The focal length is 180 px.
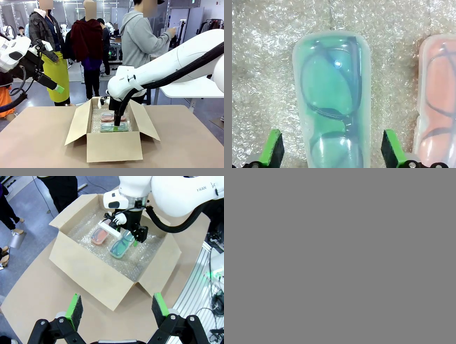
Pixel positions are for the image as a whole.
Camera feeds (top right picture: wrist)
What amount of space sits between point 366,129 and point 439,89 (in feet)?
0.256

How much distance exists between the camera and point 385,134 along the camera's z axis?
12.7 cm

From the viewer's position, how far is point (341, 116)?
0.147 m

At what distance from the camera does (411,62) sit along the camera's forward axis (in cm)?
15.6

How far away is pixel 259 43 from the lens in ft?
0.498

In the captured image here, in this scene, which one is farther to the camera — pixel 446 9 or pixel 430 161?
pixel 430 161

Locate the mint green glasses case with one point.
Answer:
[331, 115]

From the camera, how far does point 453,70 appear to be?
5.58 inches

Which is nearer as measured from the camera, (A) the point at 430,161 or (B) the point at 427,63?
(B) the point at 427,63

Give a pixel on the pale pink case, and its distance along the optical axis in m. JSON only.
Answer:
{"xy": [446, 105], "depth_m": 0.147}

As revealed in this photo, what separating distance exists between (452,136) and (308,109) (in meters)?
0.145

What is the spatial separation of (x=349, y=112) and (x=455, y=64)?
4.19 inches

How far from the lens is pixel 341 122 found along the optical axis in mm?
148

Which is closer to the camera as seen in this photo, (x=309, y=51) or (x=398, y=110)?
(x=309, y=51)

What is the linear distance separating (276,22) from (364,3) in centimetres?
7.9

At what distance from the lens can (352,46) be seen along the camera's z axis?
0.443 ft

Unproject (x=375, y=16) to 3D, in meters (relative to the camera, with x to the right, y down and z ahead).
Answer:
(0.027, -0.058, 0.146)

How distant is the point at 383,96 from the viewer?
16.4 centimetres

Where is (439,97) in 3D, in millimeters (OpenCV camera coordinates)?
(88, 12, 147)
